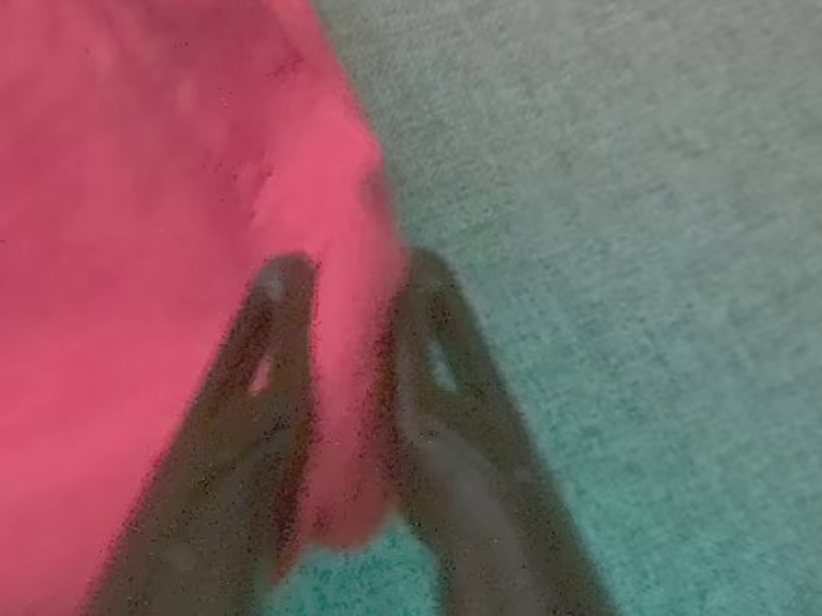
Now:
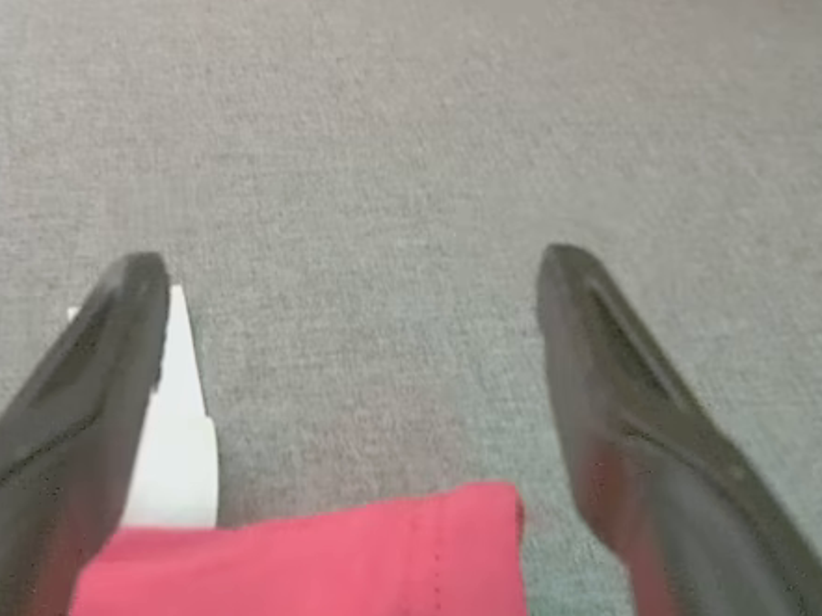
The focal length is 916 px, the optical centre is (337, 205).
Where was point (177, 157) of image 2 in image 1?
out of view
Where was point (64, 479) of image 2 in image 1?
on the gripper
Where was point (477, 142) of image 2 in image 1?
out of view
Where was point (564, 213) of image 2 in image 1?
out of view
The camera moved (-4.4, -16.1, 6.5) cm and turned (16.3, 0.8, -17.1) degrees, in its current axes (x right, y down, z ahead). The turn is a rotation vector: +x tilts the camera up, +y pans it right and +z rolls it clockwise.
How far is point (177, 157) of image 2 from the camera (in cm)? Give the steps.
Same point in image 1: out of view, so can't triangulate
Depth ≈ 23.9 cm
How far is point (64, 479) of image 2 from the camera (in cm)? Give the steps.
Same point in image 1: it moves with the camera, so can't triangulate
Depth ≈ 7.8 cm
